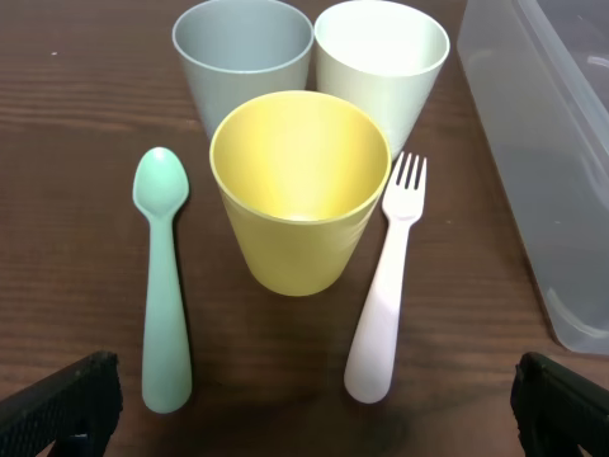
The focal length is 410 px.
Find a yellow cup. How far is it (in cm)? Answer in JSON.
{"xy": [301, 147], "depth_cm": 20.8}
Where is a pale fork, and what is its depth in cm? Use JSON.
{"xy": [368, 368], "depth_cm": 19.9}
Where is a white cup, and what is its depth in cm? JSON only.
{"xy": [382, 50], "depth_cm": 26.0}
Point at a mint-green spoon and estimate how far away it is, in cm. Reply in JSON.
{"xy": [160, 182], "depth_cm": 25.0}
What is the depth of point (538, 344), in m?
0.215
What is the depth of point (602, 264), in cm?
17.5
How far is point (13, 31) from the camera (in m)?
0.354
